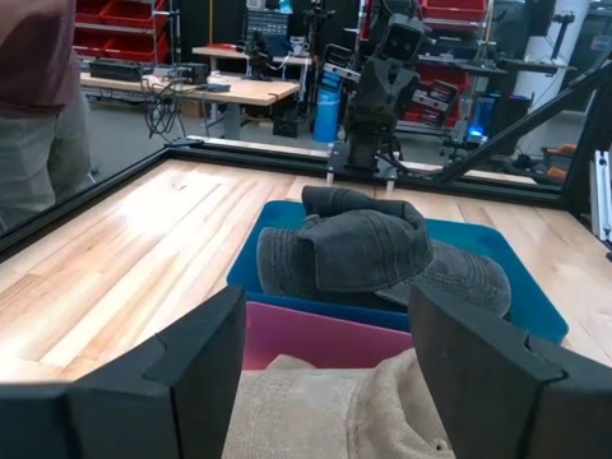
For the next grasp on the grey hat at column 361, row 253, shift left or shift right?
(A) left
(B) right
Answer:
(B) right
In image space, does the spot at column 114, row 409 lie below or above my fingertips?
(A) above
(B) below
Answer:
(B) below
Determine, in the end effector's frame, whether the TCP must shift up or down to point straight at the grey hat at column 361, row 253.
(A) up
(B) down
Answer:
(B) down
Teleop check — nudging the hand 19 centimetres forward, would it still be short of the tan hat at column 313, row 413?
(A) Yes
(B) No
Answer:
(B) No
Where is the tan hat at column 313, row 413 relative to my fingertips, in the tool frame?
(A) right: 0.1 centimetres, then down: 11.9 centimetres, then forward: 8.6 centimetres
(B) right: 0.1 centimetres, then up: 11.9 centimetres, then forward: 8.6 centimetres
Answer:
(A) right: 0.1 centimetres, then down: 11.9 centimetres, then forward: 8.6 centimetres
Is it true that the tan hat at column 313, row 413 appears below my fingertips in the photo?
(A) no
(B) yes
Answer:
(B) yes
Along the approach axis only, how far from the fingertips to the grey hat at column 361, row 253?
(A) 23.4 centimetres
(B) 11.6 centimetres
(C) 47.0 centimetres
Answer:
(A) 23.4 centimetres
